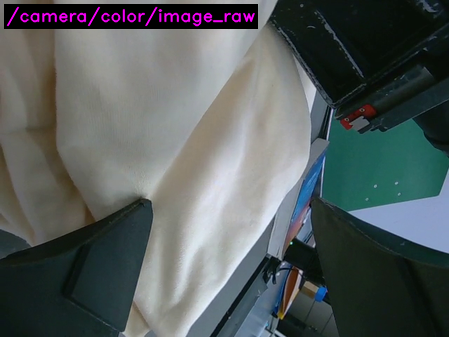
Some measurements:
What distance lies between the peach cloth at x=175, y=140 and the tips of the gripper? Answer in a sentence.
That's about 0.045 m.
